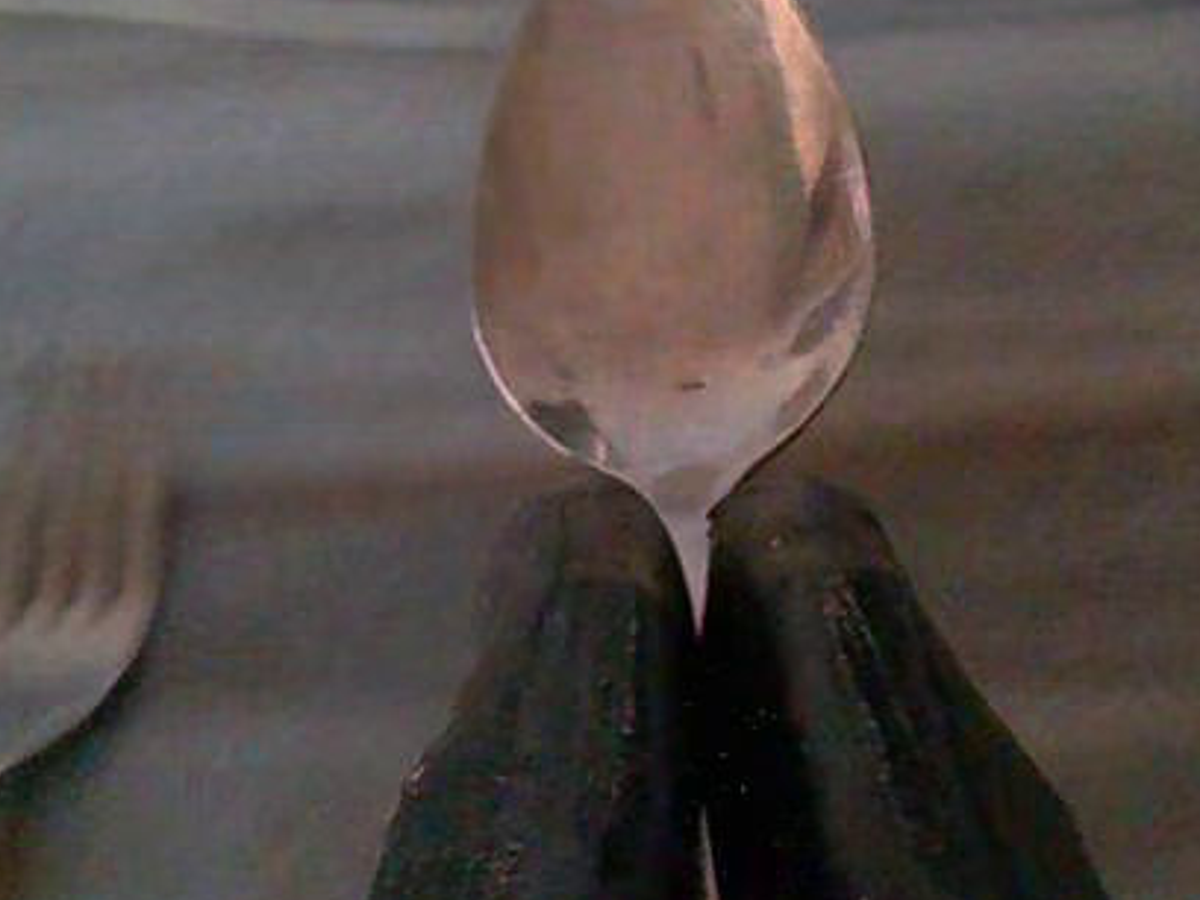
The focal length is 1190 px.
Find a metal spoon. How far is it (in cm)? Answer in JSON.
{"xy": [677, 248], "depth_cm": 12.1}
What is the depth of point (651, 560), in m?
0.081
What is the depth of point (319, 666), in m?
0.133
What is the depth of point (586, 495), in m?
0.094
